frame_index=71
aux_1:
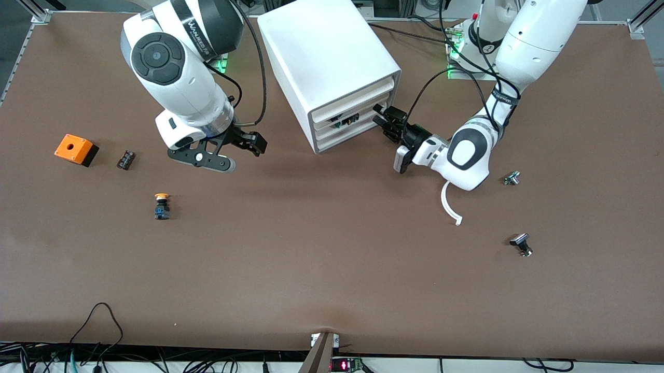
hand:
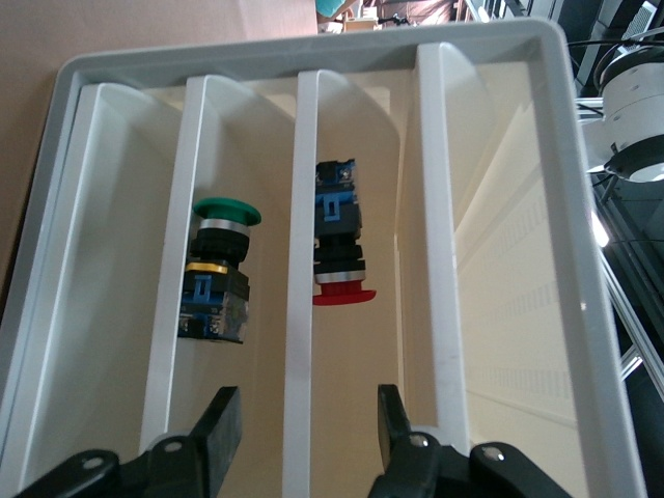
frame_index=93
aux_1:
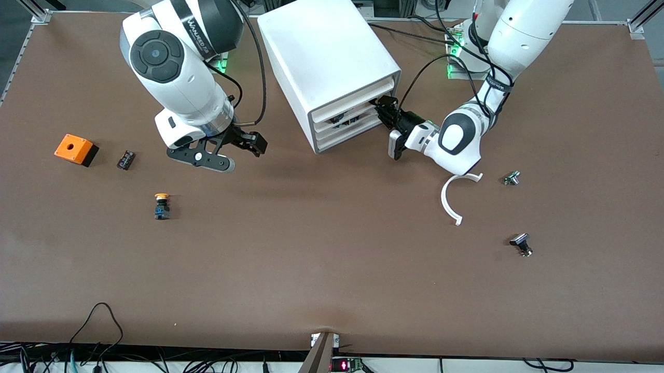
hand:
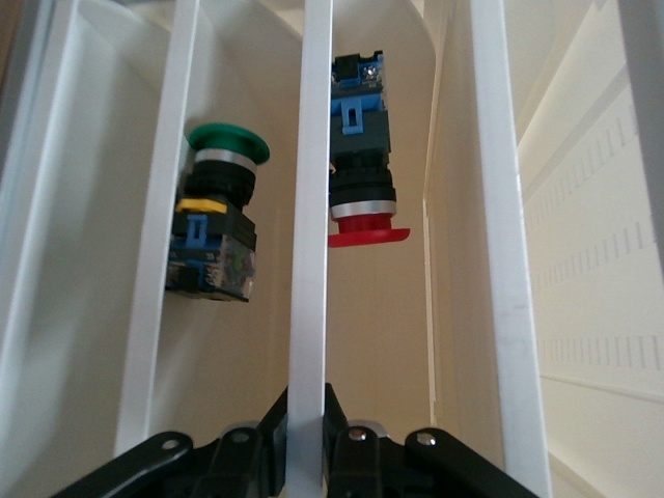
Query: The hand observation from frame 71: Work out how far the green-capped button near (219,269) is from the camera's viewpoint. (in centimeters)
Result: 20.4 cm
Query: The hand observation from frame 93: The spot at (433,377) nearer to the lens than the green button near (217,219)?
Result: No
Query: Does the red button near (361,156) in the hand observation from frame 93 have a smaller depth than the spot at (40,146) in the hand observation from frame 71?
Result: Yes
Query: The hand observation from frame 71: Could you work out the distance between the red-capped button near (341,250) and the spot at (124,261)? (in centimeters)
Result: 14.4 cm
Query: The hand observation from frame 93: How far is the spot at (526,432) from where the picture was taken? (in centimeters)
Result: 11.2 cm
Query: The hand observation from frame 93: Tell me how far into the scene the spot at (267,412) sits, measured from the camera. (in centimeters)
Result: 14.4 cm
